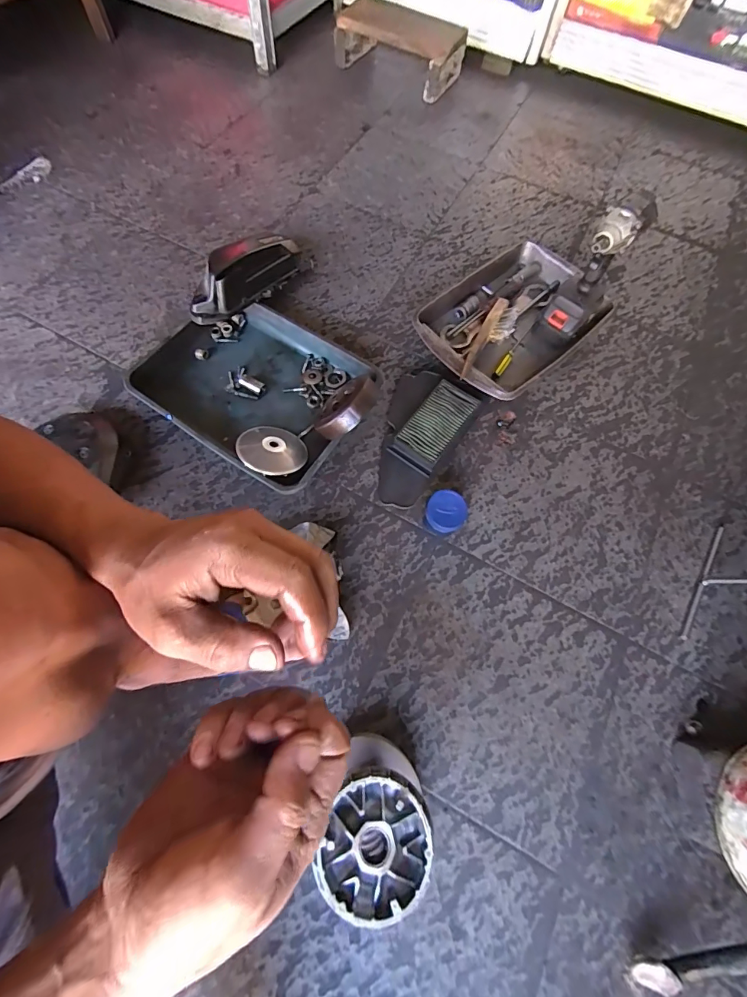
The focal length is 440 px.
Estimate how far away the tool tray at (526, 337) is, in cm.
82.2
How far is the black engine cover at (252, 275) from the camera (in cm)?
79.0
